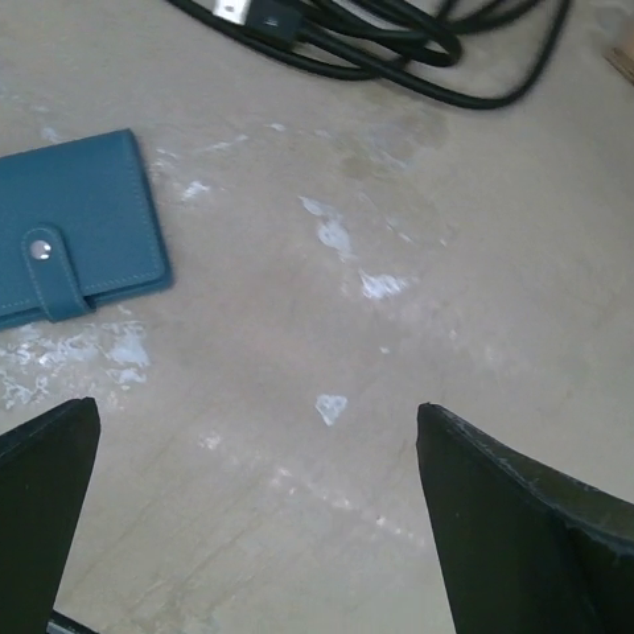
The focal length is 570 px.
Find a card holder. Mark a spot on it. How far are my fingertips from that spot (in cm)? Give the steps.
Where the fingertips would meet: at (254, 415), depth ≈ 14.8 cm
Card holder: at (40, 221), depth ≈ 26.6 cm
Forward = object depth - fingertip depth = 26.6 - 14.8 = 11.8 cm
Right of the fingertips ≈ -10.7 cm
Down from the fingertips ≈ -7.2 cm
Total distance = sqrt(forward^2 + right^2 + down^2) = sqrt(11.8^2 + (-10.7)^2 + (-7.2)^2) = 17.5 cm
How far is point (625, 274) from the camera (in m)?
0.306
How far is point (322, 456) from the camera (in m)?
0.310
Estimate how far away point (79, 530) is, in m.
0.308
